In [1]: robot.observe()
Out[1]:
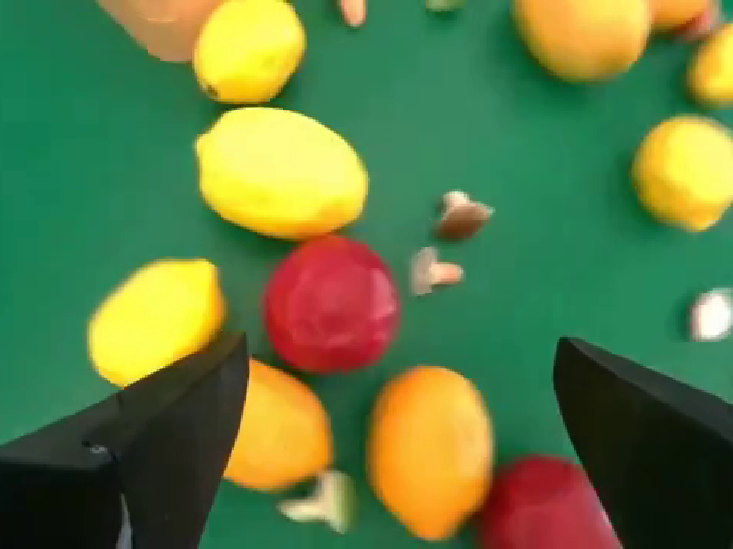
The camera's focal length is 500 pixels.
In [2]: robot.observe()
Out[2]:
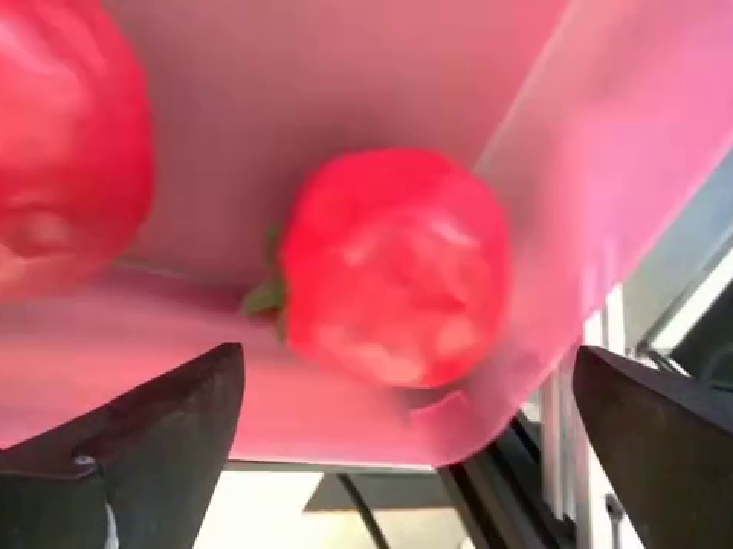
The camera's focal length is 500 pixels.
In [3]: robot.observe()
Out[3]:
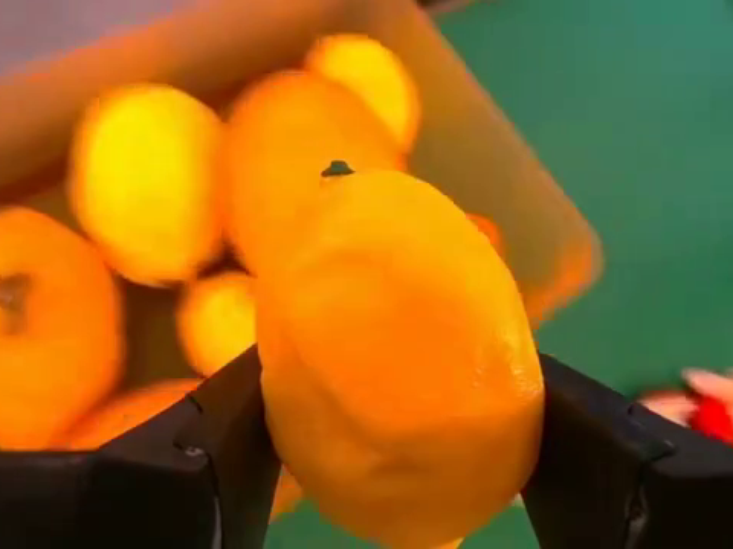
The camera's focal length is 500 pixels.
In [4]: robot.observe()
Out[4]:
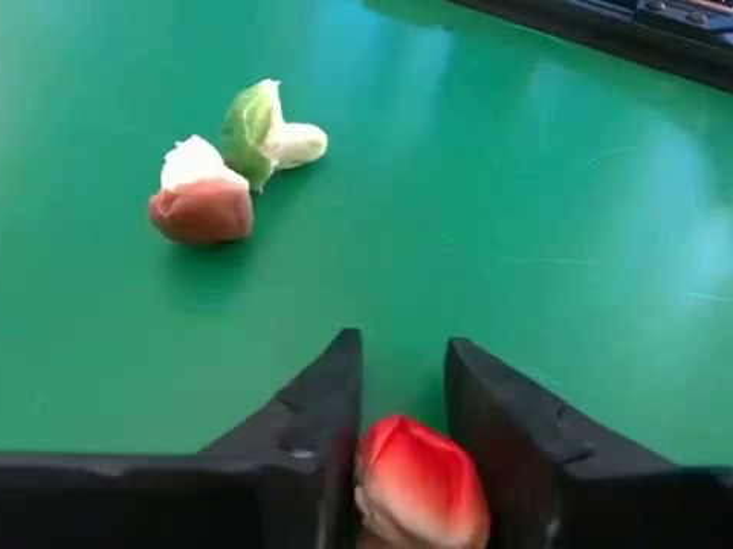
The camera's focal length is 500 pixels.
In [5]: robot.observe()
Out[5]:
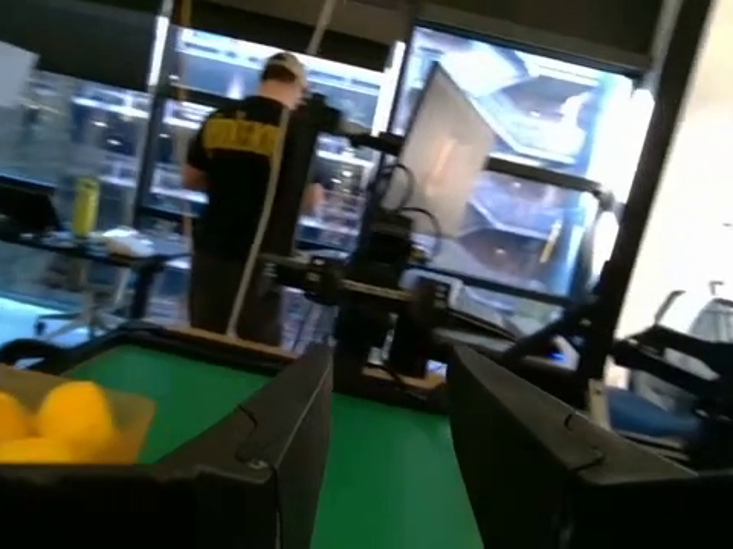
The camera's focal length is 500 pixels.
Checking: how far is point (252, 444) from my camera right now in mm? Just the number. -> 62
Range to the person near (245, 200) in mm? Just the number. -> 1792
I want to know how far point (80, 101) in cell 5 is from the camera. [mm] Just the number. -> 3262
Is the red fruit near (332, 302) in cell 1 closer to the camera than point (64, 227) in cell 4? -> No.
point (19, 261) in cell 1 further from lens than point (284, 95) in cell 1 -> No.
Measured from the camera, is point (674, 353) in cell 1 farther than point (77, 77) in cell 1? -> Yes.
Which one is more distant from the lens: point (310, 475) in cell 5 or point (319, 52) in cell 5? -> point (319, 52) in cell 5
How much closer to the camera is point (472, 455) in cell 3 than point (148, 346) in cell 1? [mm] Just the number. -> 136
